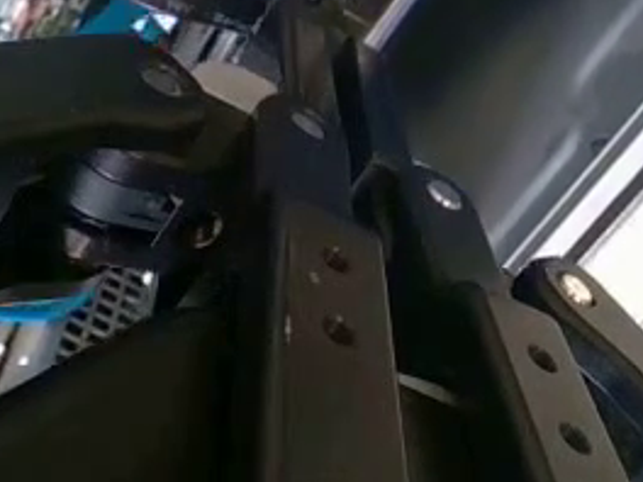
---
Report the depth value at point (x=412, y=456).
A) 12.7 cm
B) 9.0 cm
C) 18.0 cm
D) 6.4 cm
B)
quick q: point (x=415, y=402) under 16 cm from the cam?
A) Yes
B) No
A)
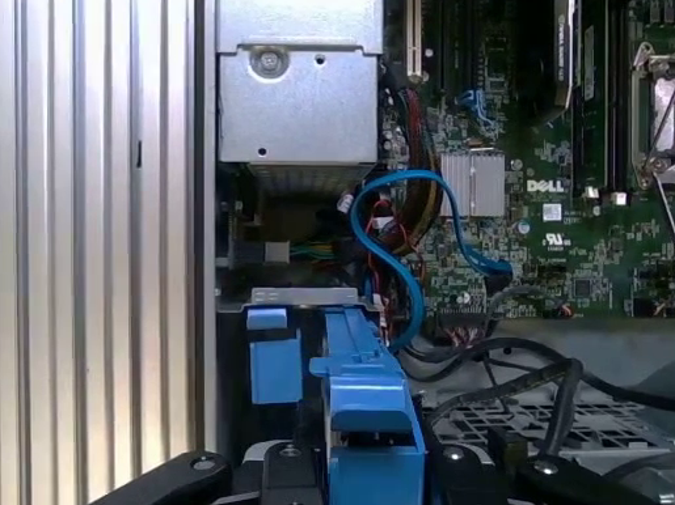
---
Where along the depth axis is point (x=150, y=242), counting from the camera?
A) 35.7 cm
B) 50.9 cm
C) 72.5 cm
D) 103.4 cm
A)
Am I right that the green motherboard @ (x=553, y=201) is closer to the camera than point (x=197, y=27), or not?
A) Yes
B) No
B)
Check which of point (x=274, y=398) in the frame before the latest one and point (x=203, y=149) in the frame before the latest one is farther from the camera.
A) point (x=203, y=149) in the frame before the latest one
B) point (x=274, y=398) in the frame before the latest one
A)
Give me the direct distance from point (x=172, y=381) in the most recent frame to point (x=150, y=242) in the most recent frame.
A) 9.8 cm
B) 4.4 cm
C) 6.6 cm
A)
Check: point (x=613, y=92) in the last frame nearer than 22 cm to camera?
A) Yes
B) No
B)
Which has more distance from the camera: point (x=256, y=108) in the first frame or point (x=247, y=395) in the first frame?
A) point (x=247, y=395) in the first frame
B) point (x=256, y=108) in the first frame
B)
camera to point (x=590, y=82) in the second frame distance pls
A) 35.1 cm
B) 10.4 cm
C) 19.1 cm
A)
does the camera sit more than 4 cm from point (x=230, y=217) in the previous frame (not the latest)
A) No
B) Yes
B)
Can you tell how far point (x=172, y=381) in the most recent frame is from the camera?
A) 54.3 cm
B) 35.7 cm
B)
